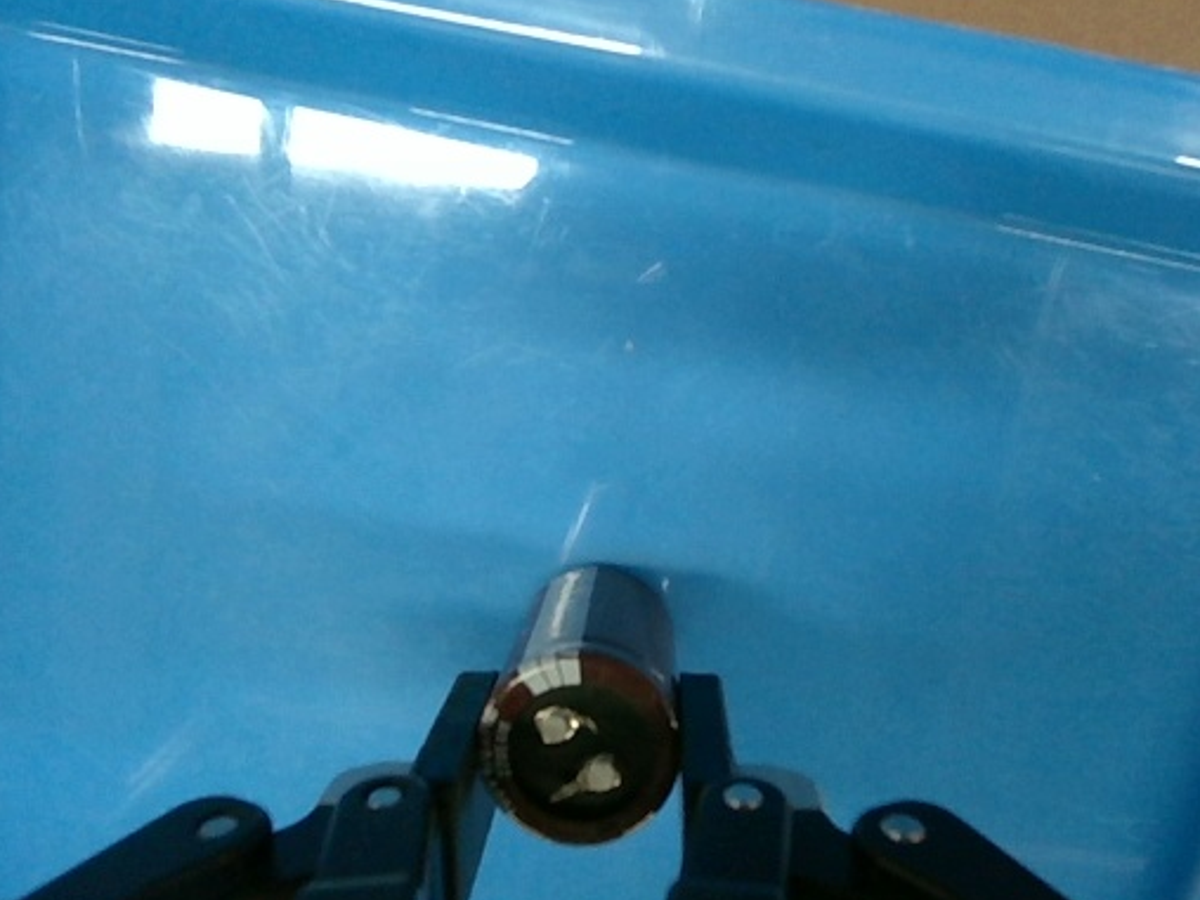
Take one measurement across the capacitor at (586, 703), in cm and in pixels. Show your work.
Real size ≈ 2.6 cm
Edge pixels: (490, 703), (672, 703)
Apparent size = 672 - 490 = 182 px
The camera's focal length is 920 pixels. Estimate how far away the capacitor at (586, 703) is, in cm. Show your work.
Depth = focal length · real size / apparent size = 920 · 2.6 / 182 = 13.1 cm
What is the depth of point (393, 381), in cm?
17.1
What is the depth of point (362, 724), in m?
0.19
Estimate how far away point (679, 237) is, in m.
0.16
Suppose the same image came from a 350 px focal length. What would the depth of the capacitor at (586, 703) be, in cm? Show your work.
Depth = focal length · real size / apparent size = 350 · 2.6 / 182 = 5.0 cm
